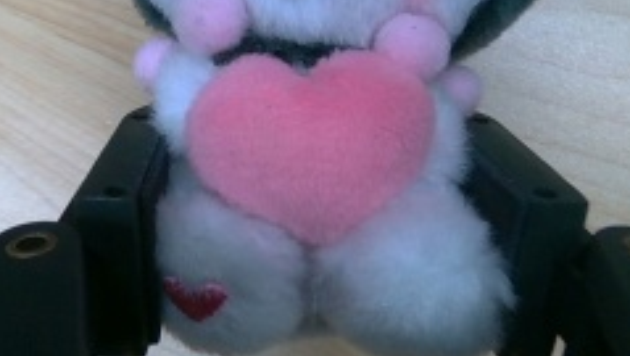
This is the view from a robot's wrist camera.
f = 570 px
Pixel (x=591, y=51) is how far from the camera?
Approx. 6.1 inches
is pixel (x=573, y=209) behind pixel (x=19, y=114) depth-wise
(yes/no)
No
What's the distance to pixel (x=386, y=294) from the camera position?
Approx. 2.6 inches
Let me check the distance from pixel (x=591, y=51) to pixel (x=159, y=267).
Approx. 5.1 inches
